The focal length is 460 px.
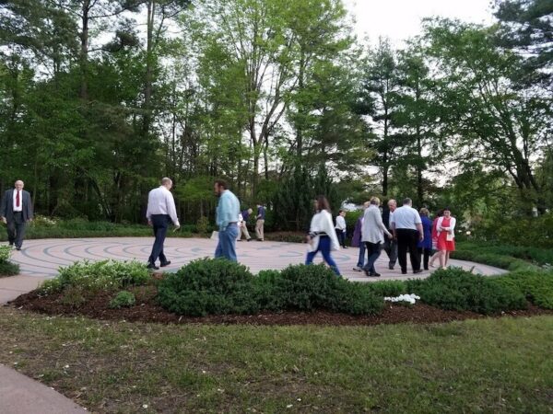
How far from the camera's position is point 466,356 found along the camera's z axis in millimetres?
4070

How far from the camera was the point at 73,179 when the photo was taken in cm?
2758

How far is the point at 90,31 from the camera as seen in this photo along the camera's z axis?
94.5 ft

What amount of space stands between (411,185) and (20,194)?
2408 centimetres

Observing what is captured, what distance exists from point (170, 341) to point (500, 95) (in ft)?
71.1

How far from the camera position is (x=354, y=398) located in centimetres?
312

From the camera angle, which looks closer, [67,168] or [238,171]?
[67,168]

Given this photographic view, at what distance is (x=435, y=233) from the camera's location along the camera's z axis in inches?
438

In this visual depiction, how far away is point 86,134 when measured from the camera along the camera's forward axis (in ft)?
83.9

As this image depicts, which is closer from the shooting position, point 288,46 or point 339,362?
point 339,362

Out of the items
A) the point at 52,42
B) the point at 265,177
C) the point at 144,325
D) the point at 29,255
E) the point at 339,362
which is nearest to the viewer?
the point at 339,362

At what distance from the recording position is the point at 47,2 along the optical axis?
24219 millimetres

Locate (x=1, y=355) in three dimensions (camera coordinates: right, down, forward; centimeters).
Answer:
(-236, 128, 393)

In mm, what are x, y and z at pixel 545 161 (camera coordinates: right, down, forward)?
(12039, -2044, 20531)

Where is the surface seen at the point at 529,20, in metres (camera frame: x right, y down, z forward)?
(9.26, -6.83, 16.77)

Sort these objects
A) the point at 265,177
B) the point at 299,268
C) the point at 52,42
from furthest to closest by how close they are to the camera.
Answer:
the point at 265,177 → the point at 52,42 → the point at 299,268

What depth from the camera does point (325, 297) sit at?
18.5 ft

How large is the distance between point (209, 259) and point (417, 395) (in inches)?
134

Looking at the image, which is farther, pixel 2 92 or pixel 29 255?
pixel 2 92

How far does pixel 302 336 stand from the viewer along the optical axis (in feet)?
14.8

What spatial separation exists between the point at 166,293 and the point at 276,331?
1.57 metres

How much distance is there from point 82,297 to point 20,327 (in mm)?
910

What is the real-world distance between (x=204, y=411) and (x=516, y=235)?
16825 mm
